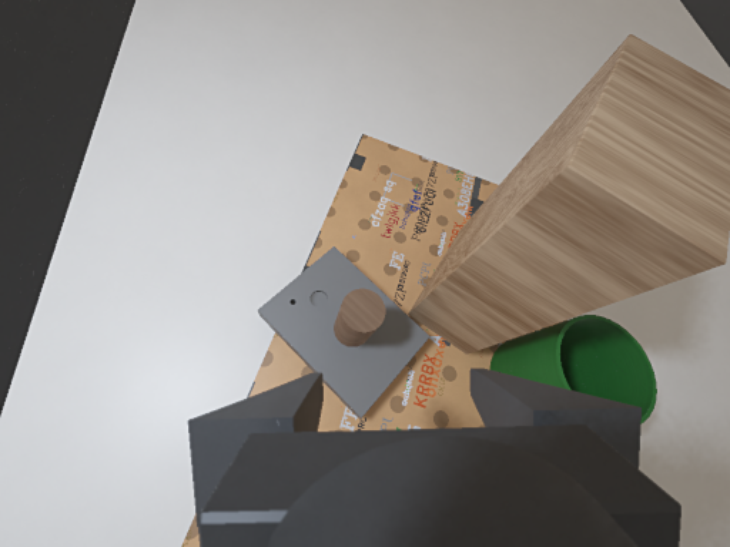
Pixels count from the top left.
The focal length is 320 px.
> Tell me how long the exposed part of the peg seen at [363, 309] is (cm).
5.8 cm
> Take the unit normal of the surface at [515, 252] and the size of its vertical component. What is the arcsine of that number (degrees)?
0 degrees
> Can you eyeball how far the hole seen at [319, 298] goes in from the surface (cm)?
0.3 cm
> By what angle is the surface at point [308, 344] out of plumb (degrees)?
90 degrees
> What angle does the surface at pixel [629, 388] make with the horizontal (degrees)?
90 degrees
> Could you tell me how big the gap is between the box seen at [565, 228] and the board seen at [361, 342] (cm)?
0.9 cm
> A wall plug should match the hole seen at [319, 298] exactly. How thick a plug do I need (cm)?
1.6 cm
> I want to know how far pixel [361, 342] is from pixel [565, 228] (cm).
17.0 cm
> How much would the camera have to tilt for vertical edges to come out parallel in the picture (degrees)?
65 degrees
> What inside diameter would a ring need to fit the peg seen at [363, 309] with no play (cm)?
3.3 cm
